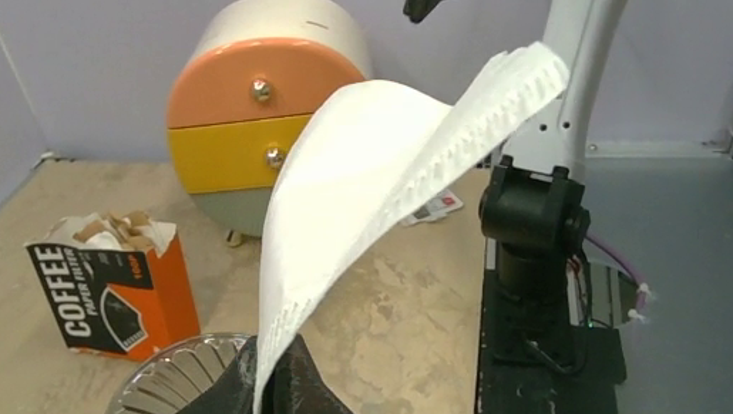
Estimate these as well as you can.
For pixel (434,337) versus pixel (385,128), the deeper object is pixel (434,337).
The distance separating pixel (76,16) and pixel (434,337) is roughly 694 mm.
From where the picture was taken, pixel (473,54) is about 808 mm away.
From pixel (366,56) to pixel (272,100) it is 125 mm.
